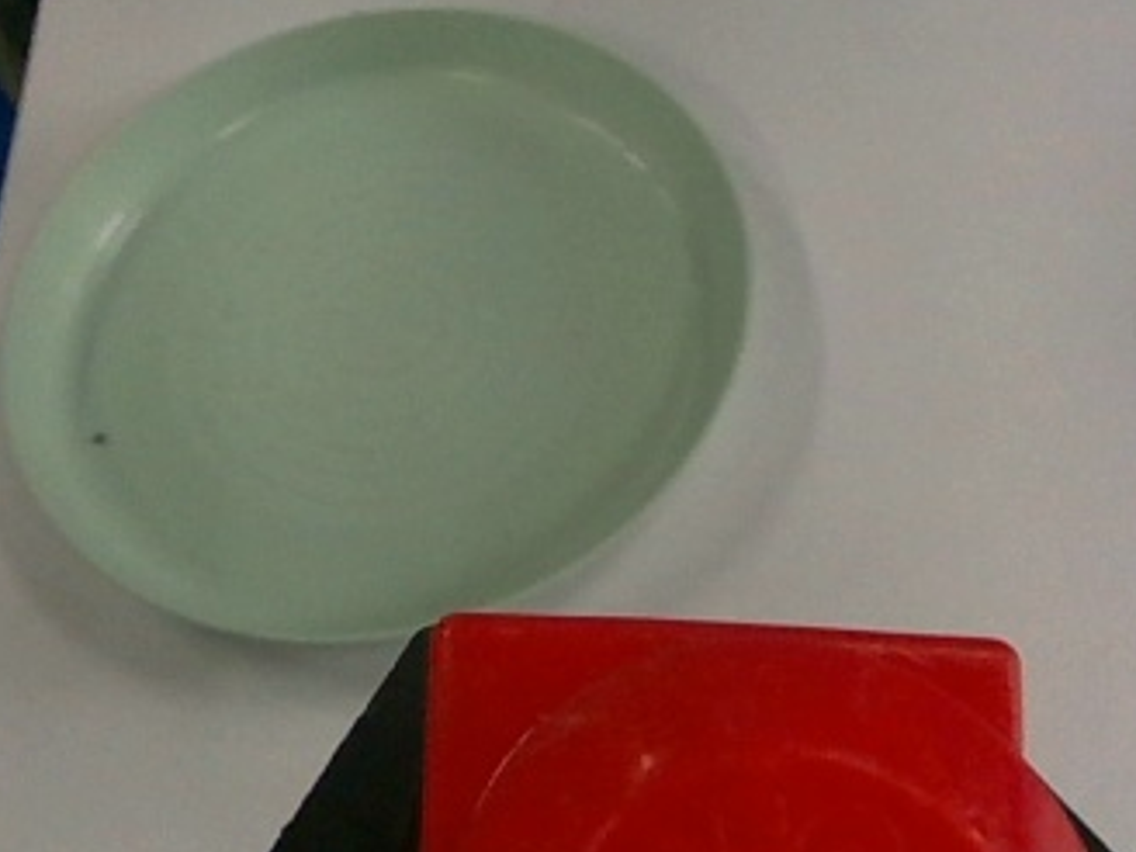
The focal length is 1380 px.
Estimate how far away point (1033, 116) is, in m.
0.36
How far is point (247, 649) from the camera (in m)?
0.30
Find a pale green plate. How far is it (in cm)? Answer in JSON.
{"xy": [375, 323], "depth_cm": 34.3}
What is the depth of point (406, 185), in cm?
36.3
